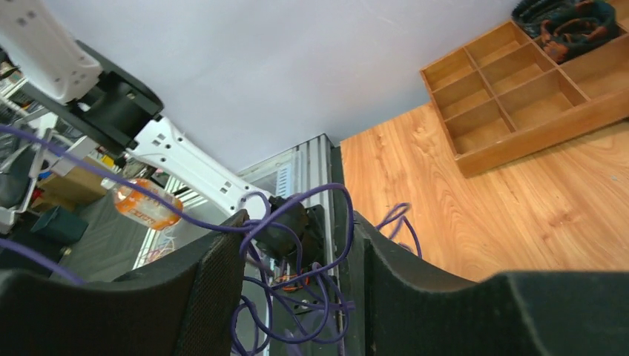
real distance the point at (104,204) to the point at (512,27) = 161.1 in
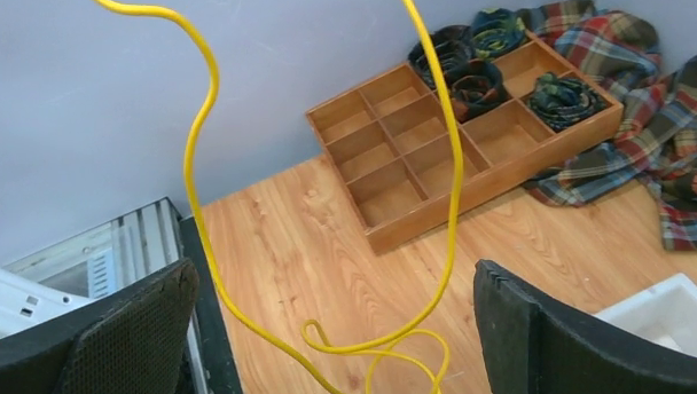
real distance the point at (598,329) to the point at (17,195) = 30.2 in
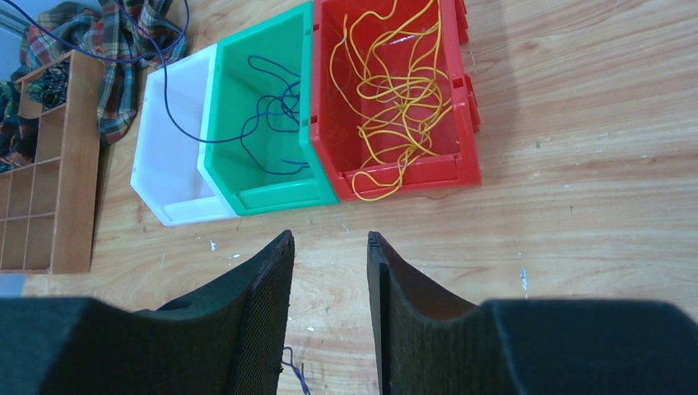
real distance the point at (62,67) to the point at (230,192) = 17.4 in
